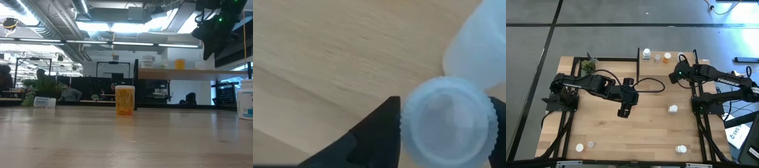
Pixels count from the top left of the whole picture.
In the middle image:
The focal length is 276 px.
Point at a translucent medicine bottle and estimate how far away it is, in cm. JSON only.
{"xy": [446, 123], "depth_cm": 8.9}
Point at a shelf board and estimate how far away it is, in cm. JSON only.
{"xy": [273, 13], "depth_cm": 15.3}
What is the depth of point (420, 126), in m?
0.089
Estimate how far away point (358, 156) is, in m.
0.062
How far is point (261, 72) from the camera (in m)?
0.145
